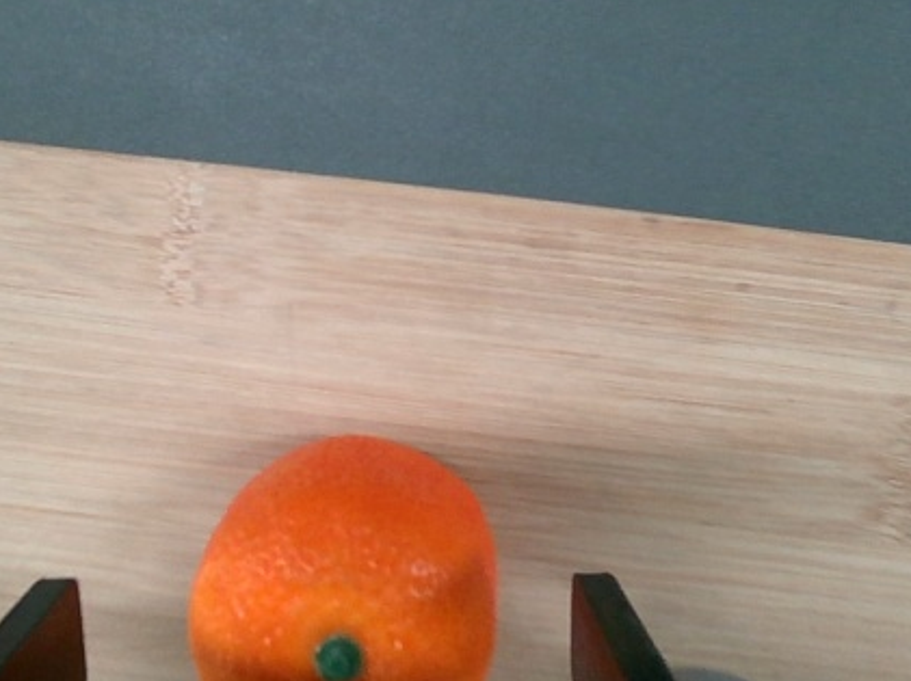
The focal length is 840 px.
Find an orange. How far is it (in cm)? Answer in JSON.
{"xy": [345, 586], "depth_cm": 15.6}
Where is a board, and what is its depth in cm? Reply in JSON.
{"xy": [801, 433], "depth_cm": 20.2}
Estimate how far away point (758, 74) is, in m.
0.21
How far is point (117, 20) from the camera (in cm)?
21.2
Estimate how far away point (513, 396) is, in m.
0.20
